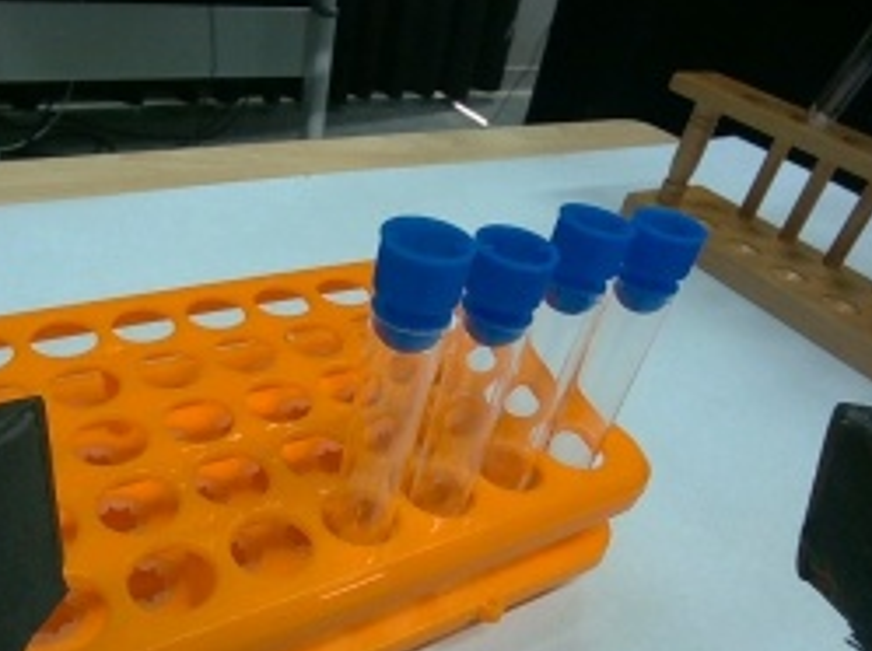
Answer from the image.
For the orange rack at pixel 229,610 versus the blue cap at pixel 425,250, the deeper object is the orange rack.
